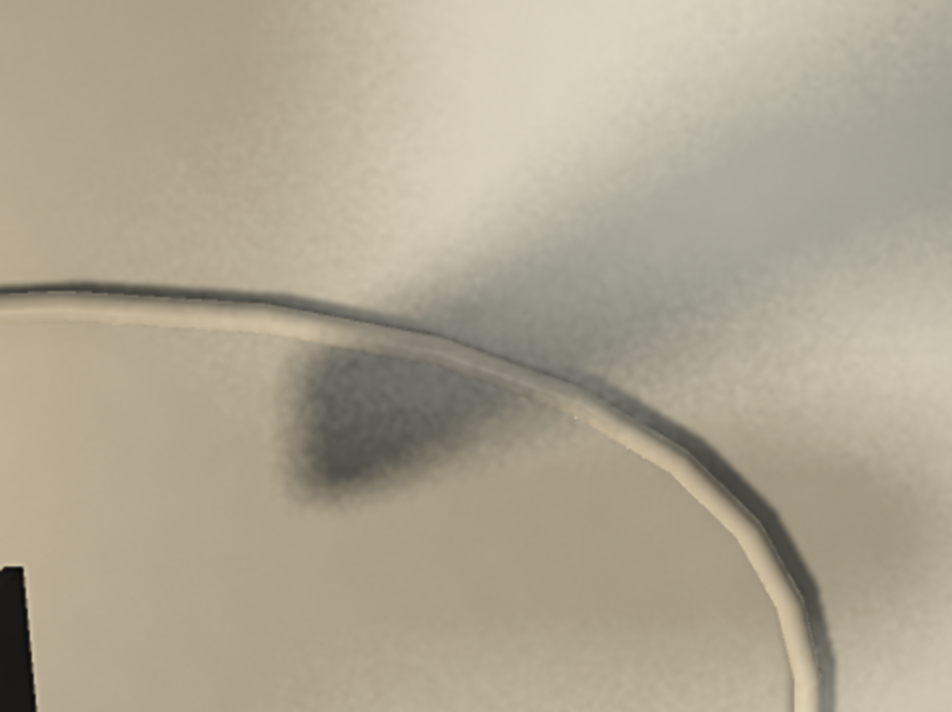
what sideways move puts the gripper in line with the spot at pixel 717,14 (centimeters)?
right by 2.3 centimeters
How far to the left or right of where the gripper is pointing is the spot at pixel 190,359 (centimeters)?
left by 3.6 centimeters
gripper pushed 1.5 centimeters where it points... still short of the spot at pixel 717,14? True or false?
true
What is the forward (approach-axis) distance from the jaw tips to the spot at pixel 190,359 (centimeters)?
around 2.9 centimeters
